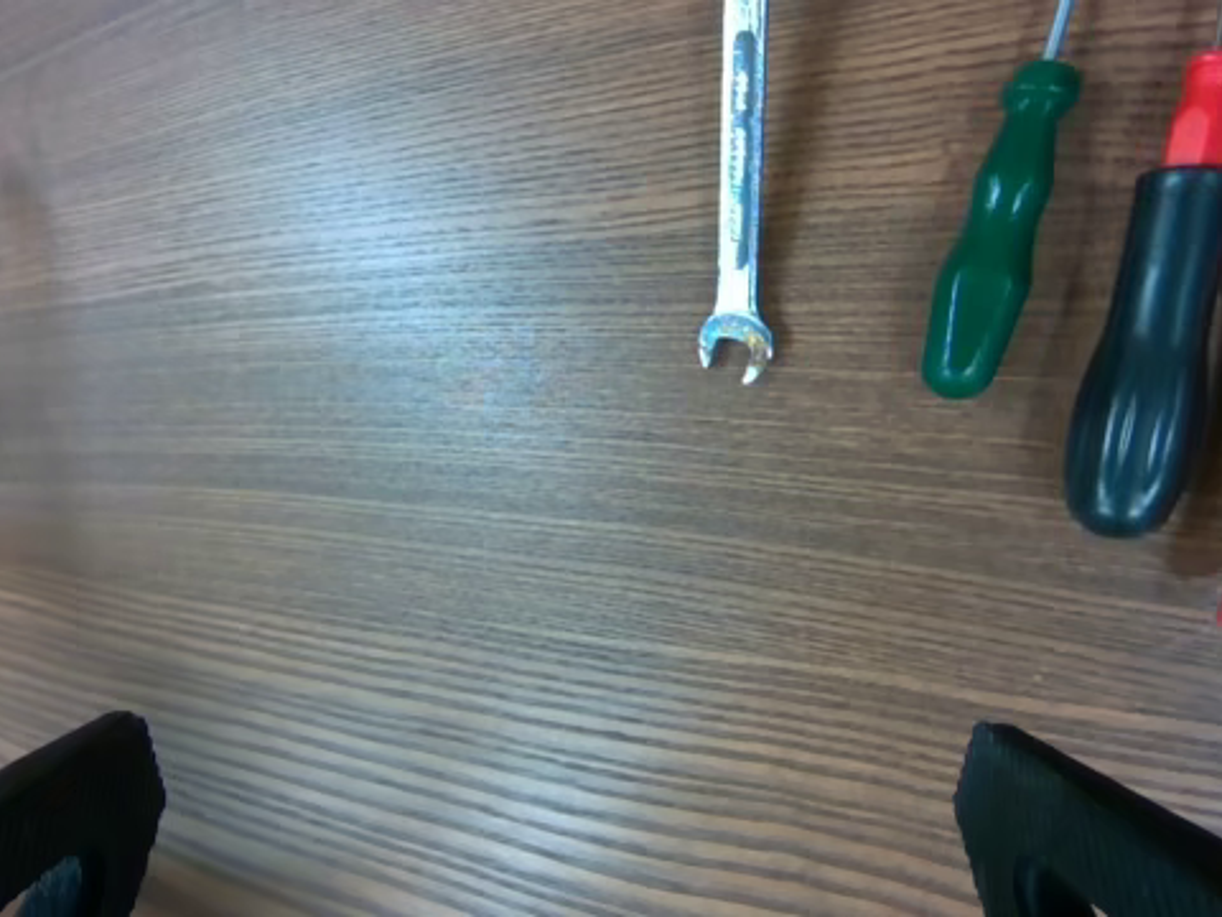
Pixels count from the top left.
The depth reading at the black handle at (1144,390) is 0.167 meters.
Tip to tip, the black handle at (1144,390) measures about 0.076 meters.
